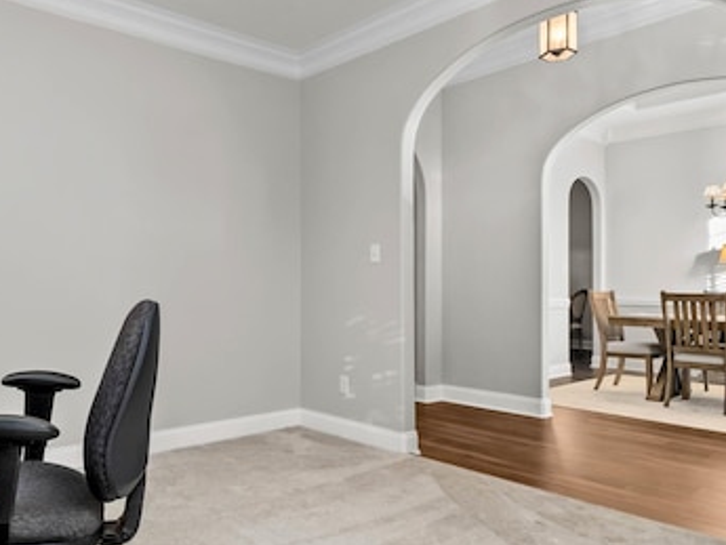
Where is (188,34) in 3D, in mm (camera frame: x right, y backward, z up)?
(-1114, -3844, 1496)

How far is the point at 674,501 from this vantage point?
10.4ft

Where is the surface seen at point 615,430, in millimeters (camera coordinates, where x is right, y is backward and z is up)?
(1726, -4607, -1106)

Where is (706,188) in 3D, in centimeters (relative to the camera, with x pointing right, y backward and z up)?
(382, -763, 95)

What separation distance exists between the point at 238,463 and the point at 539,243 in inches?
112

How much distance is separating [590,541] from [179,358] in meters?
2.41

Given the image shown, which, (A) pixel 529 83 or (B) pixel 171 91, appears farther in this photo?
(A) pixel 529 83

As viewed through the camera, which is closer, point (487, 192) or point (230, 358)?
point (230, 358)

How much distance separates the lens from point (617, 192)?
839 cm

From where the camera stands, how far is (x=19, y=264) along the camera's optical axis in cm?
311

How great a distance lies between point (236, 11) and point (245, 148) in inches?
34.8

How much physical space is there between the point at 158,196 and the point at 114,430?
257 centimetres

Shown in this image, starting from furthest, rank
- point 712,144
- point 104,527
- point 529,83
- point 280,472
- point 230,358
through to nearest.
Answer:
point 712,144
point 529,83
point 230,358
point 280,472
point 104,527

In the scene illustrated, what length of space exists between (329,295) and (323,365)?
0.49 m

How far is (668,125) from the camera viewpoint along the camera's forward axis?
7915 mm

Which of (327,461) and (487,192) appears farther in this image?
(487,192)

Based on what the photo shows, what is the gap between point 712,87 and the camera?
664 centimetres

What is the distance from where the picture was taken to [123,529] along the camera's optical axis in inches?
59.8

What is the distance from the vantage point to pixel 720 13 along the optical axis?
436 centimetres

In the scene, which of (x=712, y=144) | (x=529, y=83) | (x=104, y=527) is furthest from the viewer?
(x=712, y=144)

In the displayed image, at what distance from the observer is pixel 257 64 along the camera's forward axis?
428cm

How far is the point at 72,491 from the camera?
61.3 inches

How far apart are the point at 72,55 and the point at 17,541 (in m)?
2.89
